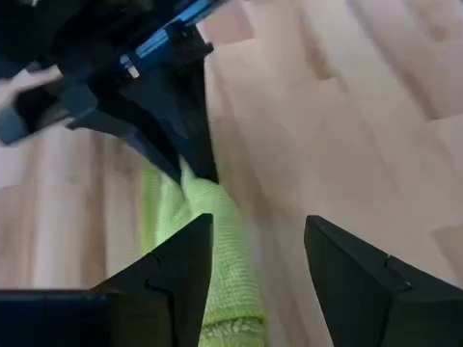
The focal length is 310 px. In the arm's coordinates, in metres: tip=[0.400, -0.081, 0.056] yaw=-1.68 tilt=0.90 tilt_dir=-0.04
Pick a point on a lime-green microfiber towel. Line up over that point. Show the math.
Lime-green microfiber towel: at (175, 202)
Spot straight below the gripper: (267, 274)
Offset right in the image ≈ -0.052 m
Offset up in the image ≈ 0.041 m
Image right, in the arm's axes = (cos(yaw), sin(yaw)) = (cos(-1.68), sin(-1.68)) = (-0.109, -0.994)
Image up, in the arm's axes = (-sin(yaw), cos(yaw)) = (0.994, -0.109)
Move = offset right × image right + offset up × image up = -0.052 × (-0.109, -0.994) + 0.041 × (0.994, -0.109) = (0.046, 0.047) m
Target = tip + move = (0.400, -0.081) + (0.046, 0.047) = (0.446, -0.034) m
Length of the move = √(0.046² + 0.047²) = 0.066 m
Lined up to begin with (within 0.02 m)? 0.066 ≥ 0.02, so no
